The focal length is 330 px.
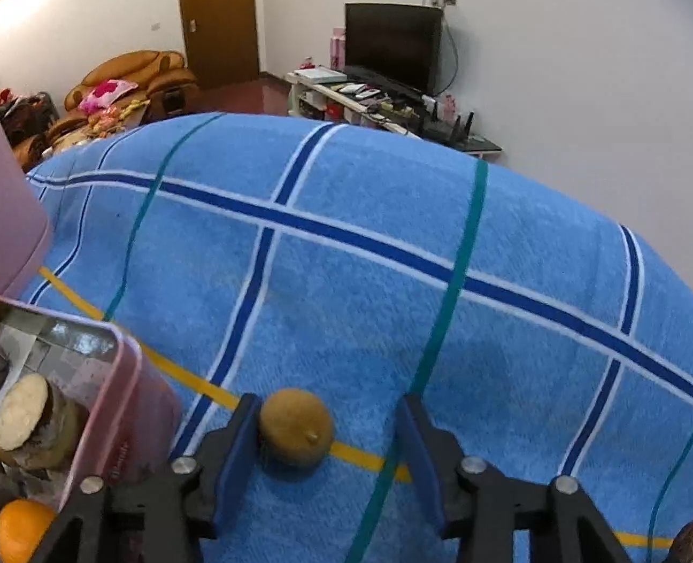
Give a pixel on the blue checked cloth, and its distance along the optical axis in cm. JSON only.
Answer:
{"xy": [392, 287], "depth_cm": 12.1}

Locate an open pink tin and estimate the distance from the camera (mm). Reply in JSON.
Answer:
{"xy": [125, 362], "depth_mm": 80}

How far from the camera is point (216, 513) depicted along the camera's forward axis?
5.6 cm

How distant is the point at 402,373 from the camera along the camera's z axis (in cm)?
11.6

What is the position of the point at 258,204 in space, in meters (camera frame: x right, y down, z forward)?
(-0.038, -0.034, 0.137)

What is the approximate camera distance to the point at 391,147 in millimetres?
137

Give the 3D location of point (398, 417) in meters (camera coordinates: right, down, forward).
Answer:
(0.019, 0.048, 0.109)

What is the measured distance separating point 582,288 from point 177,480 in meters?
0.152

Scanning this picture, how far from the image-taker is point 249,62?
130.17 inches

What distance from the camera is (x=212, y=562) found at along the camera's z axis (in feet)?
0.248

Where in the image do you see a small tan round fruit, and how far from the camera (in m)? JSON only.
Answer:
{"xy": [296, 431], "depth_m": 0.098}

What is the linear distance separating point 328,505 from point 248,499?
0.029 meters

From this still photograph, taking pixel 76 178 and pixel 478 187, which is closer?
pixel 478 187

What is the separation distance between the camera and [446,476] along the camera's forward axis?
0.070 metres

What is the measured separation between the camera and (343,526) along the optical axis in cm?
8.9

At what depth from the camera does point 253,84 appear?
341.0 centimetres

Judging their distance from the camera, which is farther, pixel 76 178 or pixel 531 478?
pixel 76 178

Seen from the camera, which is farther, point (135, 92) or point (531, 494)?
point (135, 92)

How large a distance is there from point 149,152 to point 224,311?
0.116 meters

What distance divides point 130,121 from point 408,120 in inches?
61.51
